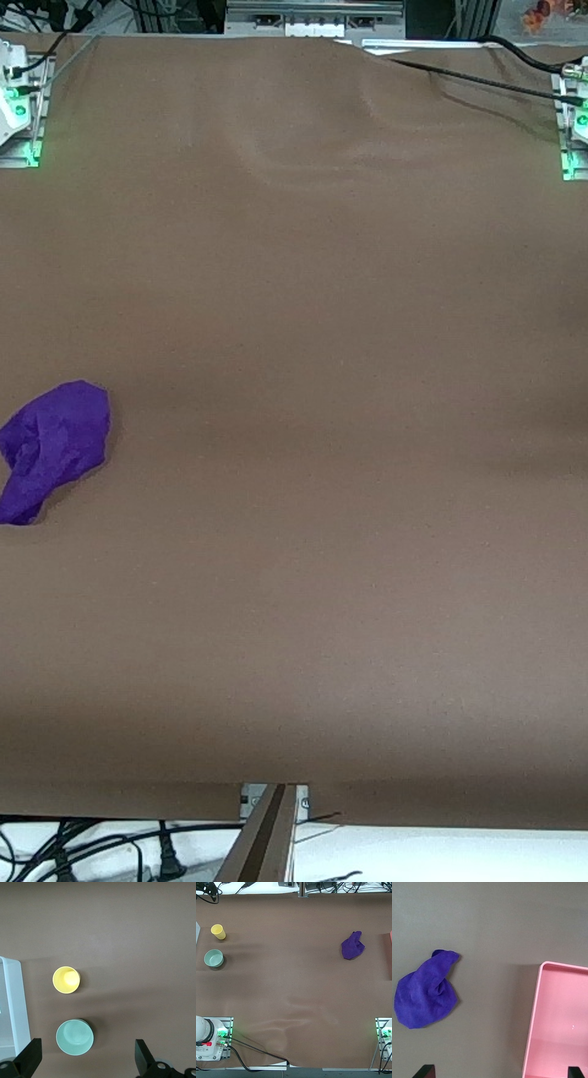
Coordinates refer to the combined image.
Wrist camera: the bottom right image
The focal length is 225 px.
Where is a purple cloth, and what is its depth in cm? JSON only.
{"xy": [425, 993], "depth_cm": 52.7}
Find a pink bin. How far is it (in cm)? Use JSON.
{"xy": [529, 1040], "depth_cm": 51.5}
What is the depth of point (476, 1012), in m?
0.57
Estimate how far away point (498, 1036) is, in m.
0.59
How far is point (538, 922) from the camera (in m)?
0.54
